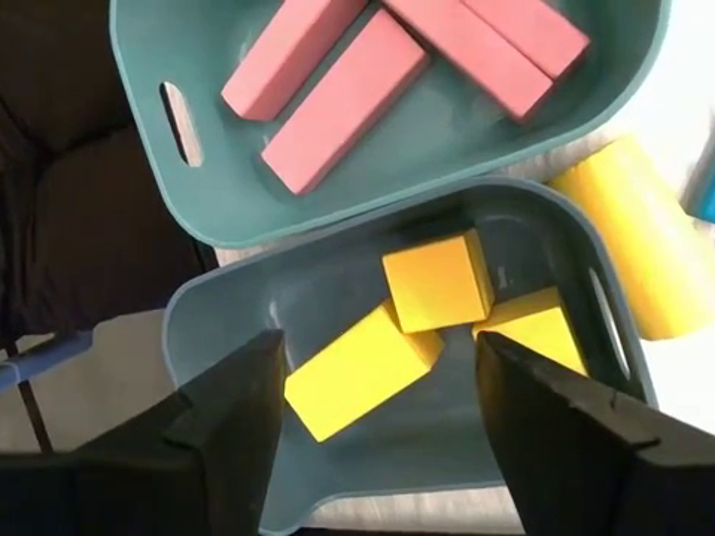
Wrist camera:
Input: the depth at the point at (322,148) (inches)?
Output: about 7.4 in
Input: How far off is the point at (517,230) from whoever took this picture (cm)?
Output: about 18.1 cm
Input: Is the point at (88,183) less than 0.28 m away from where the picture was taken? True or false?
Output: false
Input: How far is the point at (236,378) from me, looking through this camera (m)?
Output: about 0.078 m
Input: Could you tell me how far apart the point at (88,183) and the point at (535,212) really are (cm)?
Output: about 39.0 cm
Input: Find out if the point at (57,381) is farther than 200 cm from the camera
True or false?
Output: false
